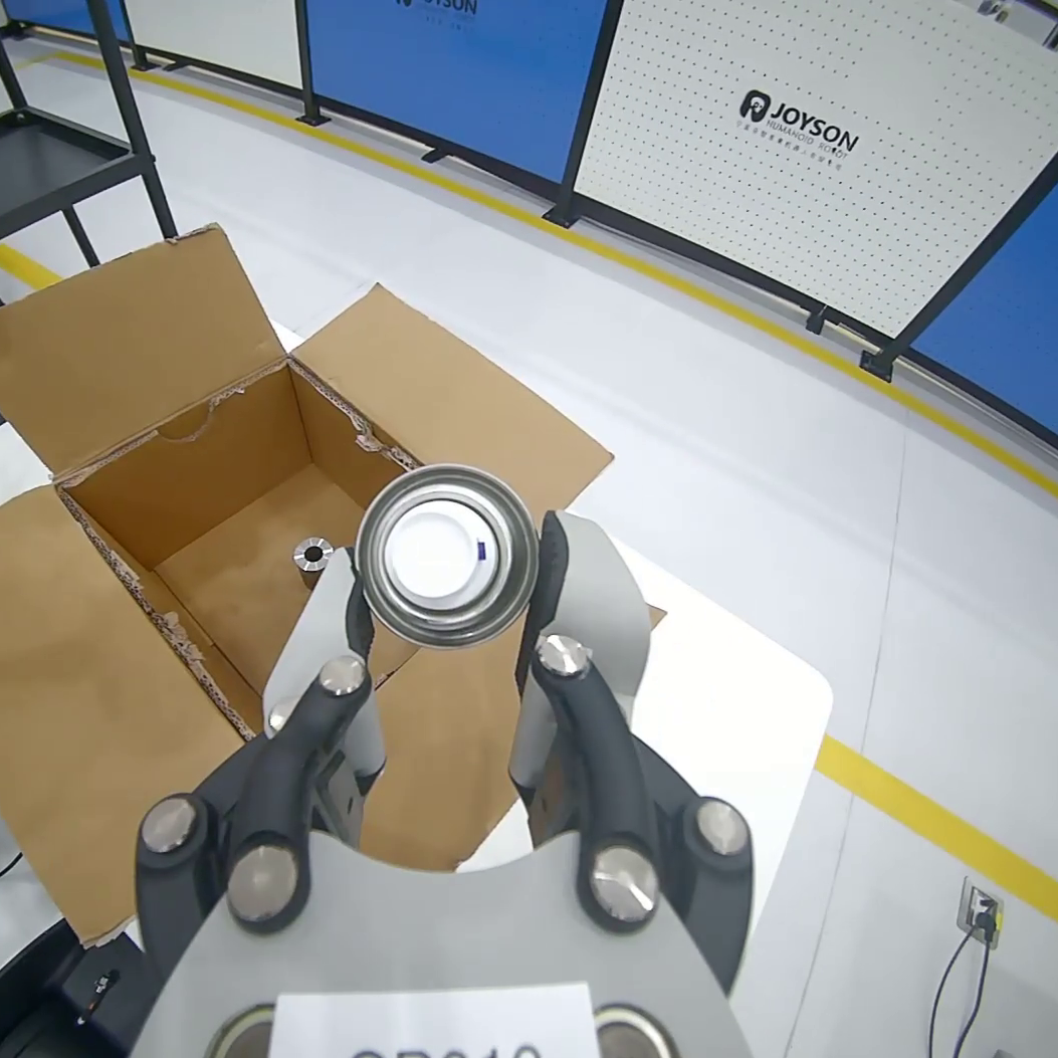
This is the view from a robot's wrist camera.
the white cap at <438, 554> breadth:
2.5 centimetres
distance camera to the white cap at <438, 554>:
11.0 centimetres
